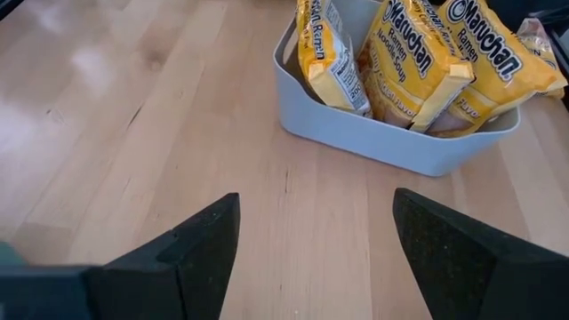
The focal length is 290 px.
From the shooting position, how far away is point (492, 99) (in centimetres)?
21.5

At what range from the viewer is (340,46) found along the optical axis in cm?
22.1

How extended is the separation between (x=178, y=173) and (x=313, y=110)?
5.31 inches

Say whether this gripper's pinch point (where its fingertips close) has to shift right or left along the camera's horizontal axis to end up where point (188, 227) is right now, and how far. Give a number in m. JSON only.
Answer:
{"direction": "left", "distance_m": 0.036}

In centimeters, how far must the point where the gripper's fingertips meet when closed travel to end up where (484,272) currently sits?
5.7

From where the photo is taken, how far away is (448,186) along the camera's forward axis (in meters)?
0.273

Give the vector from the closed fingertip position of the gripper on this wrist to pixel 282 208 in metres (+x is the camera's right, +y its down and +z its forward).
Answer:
(-0.013, 0.024, 0.143)

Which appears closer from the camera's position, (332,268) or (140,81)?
(332,268)

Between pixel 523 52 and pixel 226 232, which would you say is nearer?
pixel 226 232

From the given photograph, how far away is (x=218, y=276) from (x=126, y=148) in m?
0.241

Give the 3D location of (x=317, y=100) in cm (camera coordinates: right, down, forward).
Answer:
(2.8, -5.1, 25.2)

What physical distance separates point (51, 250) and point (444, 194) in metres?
0.335

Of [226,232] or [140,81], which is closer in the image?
[226,232]

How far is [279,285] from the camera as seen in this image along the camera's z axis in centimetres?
21.8

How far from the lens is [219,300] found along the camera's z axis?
3.33 inches

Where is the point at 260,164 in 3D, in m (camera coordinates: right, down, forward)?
(-0.023, 0.005, 0.276)

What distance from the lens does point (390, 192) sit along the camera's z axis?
26.7cm

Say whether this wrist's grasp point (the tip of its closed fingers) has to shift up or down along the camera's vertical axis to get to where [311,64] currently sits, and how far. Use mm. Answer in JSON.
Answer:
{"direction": "up", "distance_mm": 90}

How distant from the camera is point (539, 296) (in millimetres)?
51

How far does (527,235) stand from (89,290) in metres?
0.322

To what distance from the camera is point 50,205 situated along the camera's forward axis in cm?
24.2

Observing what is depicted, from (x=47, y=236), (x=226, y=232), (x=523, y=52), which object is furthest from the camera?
(x=47, y=236)

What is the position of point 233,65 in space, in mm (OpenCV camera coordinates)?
(-62, -114, 352)

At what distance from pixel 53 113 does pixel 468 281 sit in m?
0.371

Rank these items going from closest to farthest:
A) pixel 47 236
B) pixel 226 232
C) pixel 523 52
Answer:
pixel 226 232 < pixel 523 52 < pixel 47 236

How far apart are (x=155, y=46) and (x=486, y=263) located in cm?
40.0

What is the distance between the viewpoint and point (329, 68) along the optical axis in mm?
216
